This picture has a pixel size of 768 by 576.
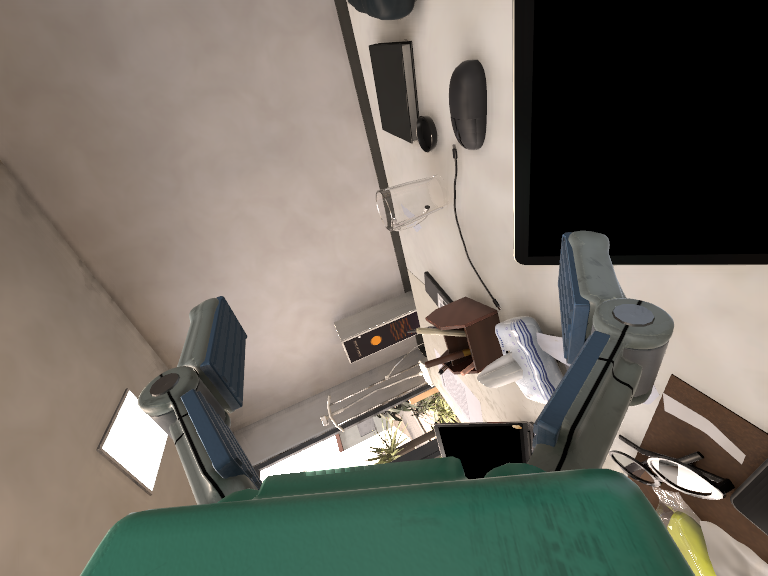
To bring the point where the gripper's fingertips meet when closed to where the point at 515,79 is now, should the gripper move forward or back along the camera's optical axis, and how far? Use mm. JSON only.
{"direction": "forward", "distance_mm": 68}

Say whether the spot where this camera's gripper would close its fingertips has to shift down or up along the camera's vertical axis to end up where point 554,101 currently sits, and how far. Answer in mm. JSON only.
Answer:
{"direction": "up", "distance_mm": 113}

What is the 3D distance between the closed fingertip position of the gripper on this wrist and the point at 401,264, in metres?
3.690

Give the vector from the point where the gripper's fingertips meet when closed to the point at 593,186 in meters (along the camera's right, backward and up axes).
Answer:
(0.137, -0.086, 0.068)

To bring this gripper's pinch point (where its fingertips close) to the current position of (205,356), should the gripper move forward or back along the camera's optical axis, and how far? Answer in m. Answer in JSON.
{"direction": "back", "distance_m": 0.029}

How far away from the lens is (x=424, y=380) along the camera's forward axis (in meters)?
3.971

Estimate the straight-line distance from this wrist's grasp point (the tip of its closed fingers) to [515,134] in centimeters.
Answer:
15.7

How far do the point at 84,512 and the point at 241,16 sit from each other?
136.45 inches

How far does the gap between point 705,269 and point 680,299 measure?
41mm

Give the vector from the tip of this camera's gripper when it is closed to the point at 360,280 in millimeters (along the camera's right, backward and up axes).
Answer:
(-272, -3590, 87)

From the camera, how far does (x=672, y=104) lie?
0.177 meters

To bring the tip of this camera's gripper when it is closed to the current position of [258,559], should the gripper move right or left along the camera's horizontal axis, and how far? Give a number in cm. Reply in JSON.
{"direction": "left", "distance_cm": 1.6}

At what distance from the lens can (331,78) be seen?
9.150 ft

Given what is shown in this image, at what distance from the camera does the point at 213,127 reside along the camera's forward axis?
2.649m

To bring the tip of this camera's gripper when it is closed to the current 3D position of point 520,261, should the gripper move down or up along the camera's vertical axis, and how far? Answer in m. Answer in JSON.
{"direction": "up", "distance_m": 0.022}

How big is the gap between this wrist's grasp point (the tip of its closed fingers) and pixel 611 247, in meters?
0.194

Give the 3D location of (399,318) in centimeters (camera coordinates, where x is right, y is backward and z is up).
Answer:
(17.3, -361.1, -34.1)

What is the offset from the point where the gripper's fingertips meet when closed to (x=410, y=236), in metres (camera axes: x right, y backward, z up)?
(0.081, -0.874, 0.160)

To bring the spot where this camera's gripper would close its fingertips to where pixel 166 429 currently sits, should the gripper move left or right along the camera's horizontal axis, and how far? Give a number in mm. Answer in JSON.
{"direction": "left", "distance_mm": 61}

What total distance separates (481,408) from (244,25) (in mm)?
3093
